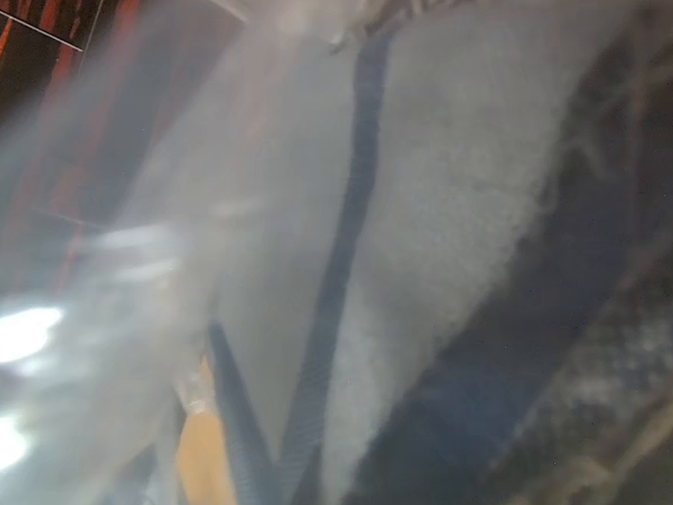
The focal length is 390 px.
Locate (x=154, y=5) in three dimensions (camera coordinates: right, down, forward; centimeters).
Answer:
(-29.7, -37.9, 65.1)

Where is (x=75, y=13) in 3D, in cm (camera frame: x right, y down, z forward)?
(-38.9, -33.3, 59.9)

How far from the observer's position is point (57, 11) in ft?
1.93

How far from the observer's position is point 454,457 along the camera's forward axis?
0.09m

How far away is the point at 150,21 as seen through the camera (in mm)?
650

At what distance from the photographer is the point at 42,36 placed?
58.3 cm

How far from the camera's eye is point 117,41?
0.63 meters

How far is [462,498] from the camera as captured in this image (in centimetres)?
8.8

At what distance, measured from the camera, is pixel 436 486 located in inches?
3.23

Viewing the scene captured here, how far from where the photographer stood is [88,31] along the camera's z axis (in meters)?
0.61

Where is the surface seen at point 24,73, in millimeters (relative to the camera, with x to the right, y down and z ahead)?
(-443, -238, 578)

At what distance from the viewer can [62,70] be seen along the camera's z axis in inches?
23.61
